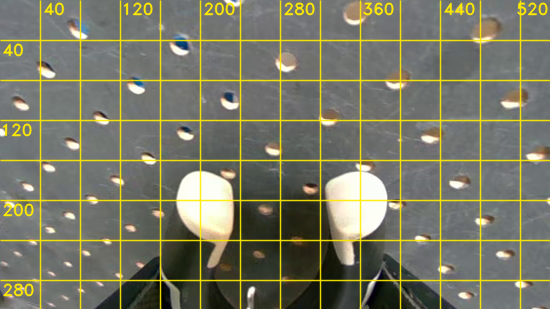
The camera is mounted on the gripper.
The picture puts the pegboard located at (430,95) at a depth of 87 millimeters.
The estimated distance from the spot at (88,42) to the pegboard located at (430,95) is 95 millimeters.
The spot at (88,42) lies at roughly 90 millimeters from the camera.
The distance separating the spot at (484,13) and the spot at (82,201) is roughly 147 millimeters.
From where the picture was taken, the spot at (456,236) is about 115 millimeters away.
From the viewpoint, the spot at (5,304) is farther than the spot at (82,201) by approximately 72 millimeters.
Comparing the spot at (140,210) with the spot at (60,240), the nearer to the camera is the spot at (140,210).
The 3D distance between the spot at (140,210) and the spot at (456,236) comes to 117 millimeters.
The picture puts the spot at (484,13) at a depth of 75 millimeters.
